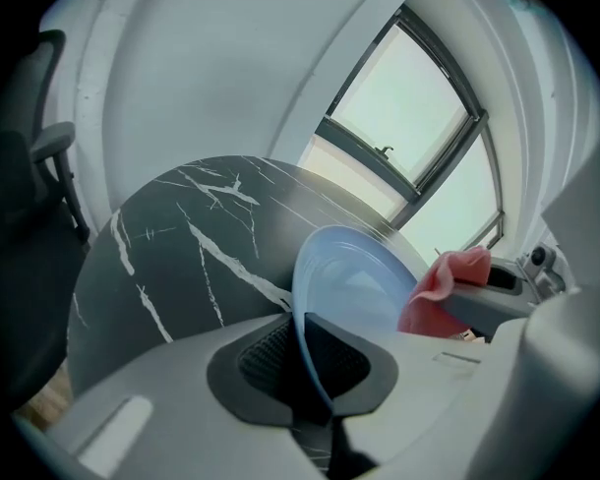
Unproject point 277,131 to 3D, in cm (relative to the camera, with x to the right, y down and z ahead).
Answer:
(-6.8, -33.9, 40.3)

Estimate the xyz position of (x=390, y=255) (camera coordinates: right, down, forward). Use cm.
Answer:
(14.4, 2.4, 21.5)

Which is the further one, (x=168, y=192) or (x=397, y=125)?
(x=397, y=125)

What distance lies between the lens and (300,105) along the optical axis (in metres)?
0.35

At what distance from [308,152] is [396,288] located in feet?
2.55

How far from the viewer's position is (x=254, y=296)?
11.2 centimetres

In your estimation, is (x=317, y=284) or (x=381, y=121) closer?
(x=317, y=284)

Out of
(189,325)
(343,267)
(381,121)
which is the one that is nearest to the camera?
(189,325)

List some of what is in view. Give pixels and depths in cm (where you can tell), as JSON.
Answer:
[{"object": "large window", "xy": [417, 122]}, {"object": "plate", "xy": [354, 283], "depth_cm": 17.3}]

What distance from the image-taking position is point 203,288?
0.10 metres

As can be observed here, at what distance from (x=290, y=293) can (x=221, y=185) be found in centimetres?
17.9

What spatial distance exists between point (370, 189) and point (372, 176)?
0.09 metres

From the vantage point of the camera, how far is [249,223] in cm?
17.0

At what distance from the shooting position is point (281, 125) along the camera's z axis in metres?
0.39

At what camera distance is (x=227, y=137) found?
0.40m

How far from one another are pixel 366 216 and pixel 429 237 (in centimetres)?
121.3

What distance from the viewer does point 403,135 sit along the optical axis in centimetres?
68.3

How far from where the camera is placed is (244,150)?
1.424 ft
